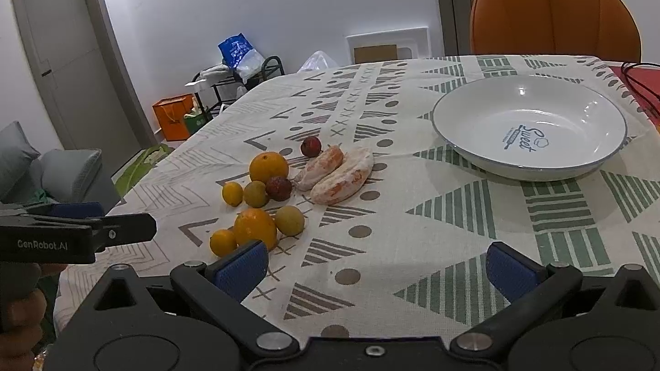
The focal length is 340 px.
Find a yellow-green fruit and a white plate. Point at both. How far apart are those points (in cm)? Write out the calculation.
Yellow-green fruit: pixel (290, 219), depth: about 28.2 cm
White plate: pixel (524, 127), depth: about 36.0 cm
Difference in the image plane: about 25.6 cm
Depth difference = 36.0 - 28.2 = 7.8 cm
Total distance = sqrt(difference in the image plane^2 + depth difference^2) = sqrt(25.6^2 + 7.8^2) = 26.8 cm
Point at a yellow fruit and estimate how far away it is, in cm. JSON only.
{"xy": [255, 223], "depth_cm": 26.5}
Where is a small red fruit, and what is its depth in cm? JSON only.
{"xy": [310, 147], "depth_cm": 38.8}
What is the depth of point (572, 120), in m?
0.34
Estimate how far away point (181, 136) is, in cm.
237.6
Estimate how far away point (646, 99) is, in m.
0.38
